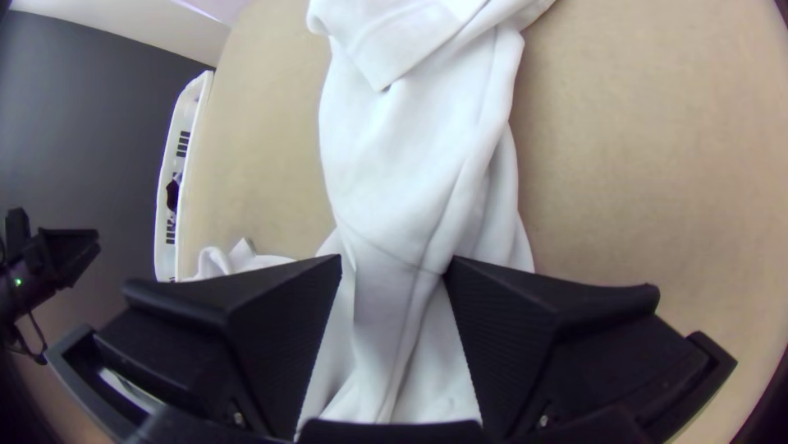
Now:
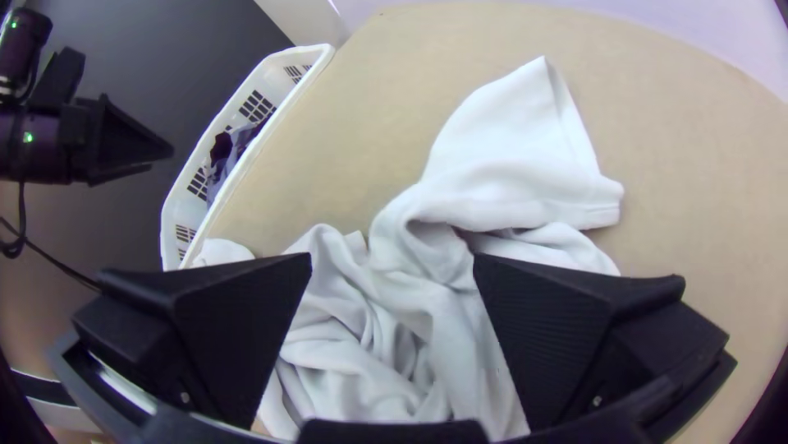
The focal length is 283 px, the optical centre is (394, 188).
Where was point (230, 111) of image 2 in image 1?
[170, 158]
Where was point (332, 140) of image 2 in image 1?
[220, 161]
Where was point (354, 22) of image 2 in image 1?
[240, 25]
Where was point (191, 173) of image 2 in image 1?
[163, 227]
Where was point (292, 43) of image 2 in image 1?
[206, 65]
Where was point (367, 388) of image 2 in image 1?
hidden
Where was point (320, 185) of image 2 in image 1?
[221, 205]
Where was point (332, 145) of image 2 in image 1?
[220, 167]
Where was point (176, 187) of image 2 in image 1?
[157, 245]
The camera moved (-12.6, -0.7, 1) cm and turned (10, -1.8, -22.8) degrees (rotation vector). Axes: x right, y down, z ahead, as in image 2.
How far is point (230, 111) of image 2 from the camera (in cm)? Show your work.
Match in image 1: (170, 158)
Lens distortion: too large to triangulate
Depth by eye ≈ 67.5 cm
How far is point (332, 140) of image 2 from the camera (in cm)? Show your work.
Match in image 1: (220, 161)
Lens distortion: too large to triangulate
Depth by eye ≈ 32.6 cm
